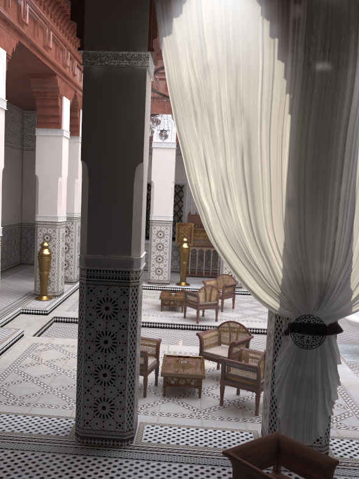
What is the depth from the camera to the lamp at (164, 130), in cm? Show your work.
Edges: (163, 93), (164, 140)
Physical size across the view ≈ 37.2 cm
Size in pixels = √((164 − 163)² + (140 − 93)²) = 47 px
Focal length ≈ 550 px
Distance from the camera = focal length × physical size / size in pixels = 550 × 37.2 / 47 = 435.3 cm
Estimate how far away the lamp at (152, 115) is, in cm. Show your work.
Edges: (153, 88), (152, 136)
Physical size across the view ≈ 35.3 cm
Size in pixels = √((153 − 152)² + (136 − 88)²) = 48 px
Distance from the camera = focal length × physical size / size in pixels = 550 × 35.3 / 48 = 404.5 cm
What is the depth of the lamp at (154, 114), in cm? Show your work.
Edges: (156, 70), (155, 128)
Physical size across the view ≈ 36.6 cm
Size in pixels = √((156 − 155)² + (128 − 70)²) = 58 px
Distance from the camera = focal length × physical size / size in pixels = 550 × 36.6 / 58 = 347.1 cm
